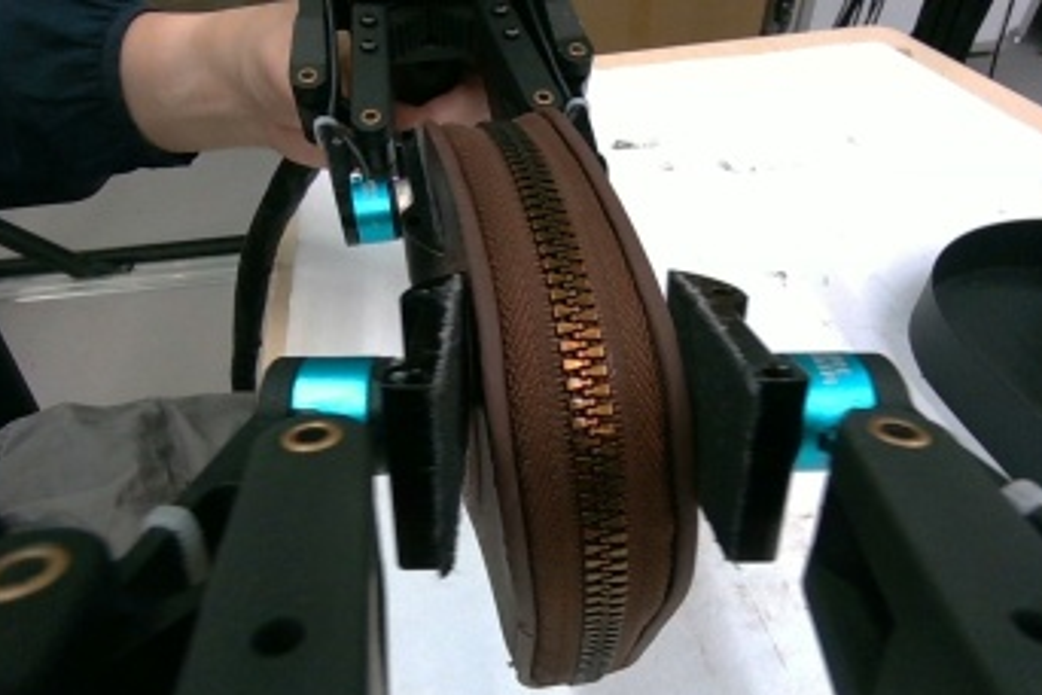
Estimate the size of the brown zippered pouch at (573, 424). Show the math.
Real size ≈ 9.9 cm
Opposite edges: (537, 113), (603, 670)
Apparent size = sqrt((603 - 537)^2 + (670 - 113)^2) = 561 px
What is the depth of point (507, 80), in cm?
18.7
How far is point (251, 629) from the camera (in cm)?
4.8
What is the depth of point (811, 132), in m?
0.469
